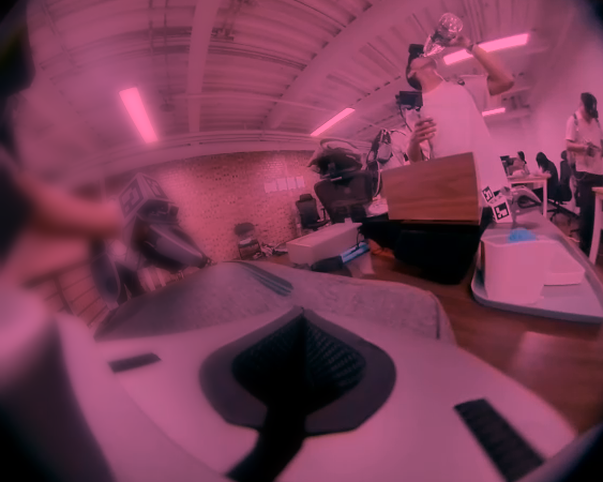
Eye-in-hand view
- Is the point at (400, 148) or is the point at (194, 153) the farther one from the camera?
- Probably the point at (194, 153).
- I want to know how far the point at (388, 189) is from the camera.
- That's 32 cm.
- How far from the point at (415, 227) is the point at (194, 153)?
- About 376 cm apart.
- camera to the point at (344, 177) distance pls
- Somewhere near 118 cm.
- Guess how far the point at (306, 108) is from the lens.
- About 281 cm from the camera.
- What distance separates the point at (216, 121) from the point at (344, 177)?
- About 317 cm.
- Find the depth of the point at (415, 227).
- Roughly 27 cm.
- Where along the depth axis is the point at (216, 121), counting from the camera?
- The camera is 258 cm from the point at (216, 121).
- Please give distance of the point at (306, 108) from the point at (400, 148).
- That's roughly 245 cm.
